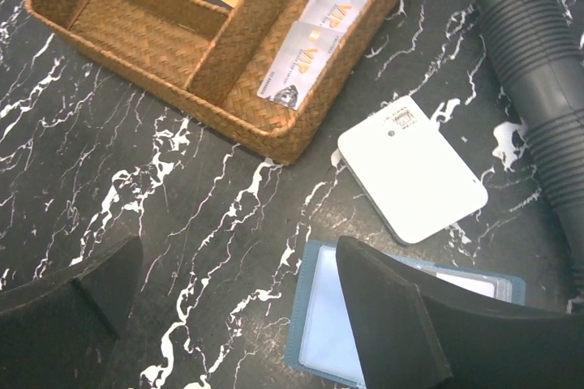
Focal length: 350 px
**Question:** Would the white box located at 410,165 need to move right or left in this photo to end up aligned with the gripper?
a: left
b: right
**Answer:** a

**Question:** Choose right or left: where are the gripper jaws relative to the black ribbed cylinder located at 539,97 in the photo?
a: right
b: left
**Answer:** b

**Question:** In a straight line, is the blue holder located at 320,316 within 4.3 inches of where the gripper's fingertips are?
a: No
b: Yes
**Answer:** a

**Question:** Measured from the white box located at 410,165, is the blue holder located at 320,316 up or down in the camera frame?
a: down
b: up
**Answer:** a

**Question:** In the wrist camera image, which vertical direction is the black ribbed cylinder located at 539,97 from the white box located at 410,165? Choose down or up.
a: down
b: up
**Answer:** b

